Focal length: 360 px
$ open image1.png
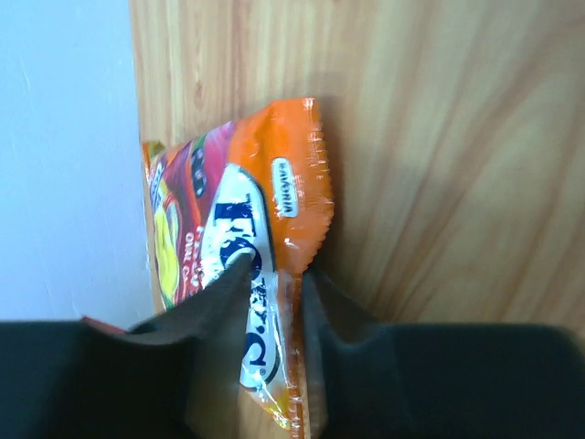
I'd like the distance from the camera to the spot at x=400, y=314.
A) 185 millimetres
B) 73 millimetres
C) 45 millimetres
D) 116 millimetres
D) 116 millimetres
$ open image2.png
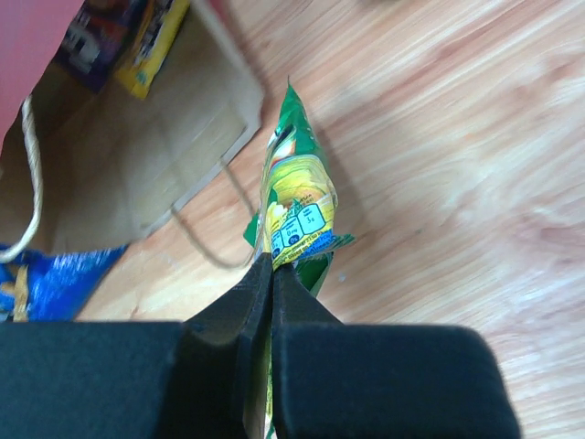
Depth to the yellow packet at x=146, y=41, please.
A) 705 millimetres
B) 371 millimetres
B) 371 millimetres
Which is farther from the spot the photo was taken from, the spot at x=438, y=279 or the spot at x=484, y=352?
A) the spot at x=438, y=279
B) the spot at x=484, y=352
A) the spot at x=438, y=279
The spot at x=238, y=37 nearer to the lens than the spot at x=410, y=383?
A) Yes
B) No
B) No
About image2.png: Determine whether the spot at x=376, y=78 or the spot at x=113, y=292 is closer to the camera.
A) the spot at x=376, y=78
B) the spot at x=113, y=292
A) the spot at x=376, y=78
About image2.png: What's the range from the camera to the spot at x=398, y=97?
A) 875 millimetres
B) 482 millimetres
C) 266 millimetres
C) 266 millimetres
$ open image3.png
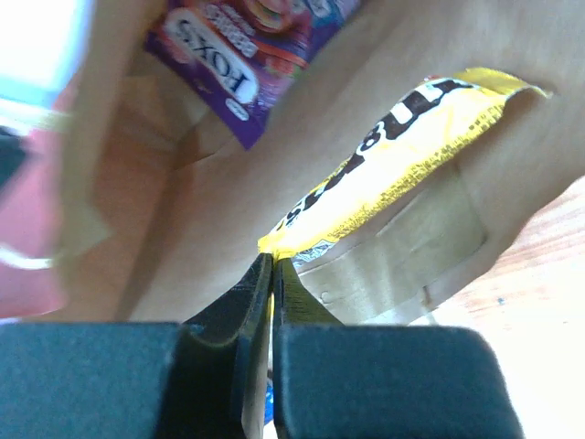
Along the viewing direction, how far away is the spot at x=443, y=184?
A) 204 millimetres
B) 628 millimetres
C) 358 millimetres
A) 204 millimetres
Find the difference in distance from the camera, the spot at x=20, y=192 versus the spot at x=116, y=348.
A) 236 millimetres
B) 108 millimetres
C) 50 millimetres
B) 108 millimetres
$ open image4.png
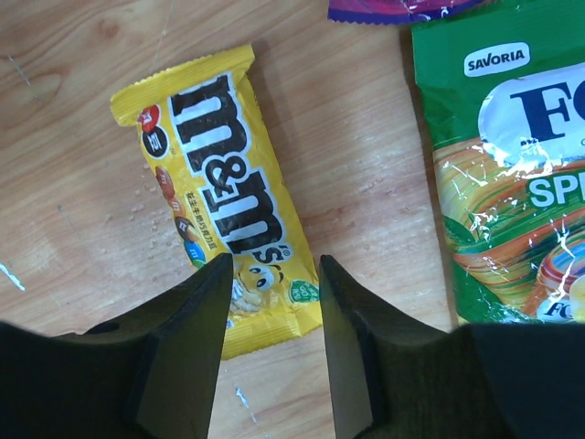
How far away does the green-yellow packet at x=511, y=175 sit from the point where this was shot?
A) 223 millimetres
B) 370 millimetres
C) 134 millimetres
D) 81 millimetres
C) 134 millimetres
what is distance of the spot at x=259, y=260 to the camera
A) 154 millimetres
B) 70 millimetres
A) 154 millimetres
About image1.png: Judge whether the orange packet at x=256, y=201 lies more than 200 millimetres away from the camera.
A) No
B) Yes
A) No
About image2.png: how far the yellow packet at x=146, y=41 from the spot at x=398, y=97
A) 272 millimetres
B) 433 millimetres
A) 272 millimetres
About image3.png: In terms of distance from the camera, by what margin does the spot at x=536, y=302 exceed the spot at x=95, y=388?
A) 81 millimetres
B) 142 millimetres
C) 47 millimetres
B) 142 millimetres
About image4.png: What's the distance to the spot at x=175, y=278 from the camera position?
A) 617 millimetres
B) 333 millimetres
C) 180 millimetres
C) 180 millimetres
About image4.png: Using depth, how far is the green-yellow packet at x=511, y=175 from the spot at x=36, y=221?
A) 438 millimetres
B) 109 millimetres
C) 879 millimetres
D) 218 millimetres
D) 218 millimetres
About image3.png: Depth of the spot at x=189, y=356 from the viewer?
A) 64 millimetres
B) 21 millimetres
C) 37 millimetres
C) 37 millimetres
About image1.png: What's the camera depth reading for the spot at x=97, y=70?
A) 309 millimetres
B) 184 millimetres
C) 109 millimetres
A) 309 millimetres
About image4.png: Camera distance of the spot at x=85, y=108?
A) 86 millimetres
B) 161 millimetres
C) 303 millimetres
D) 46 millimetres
B) 161 millimetres
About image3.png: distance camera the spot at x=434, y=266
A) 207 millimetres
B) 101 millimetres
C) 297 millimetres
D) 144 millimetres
A) 207 millimetres
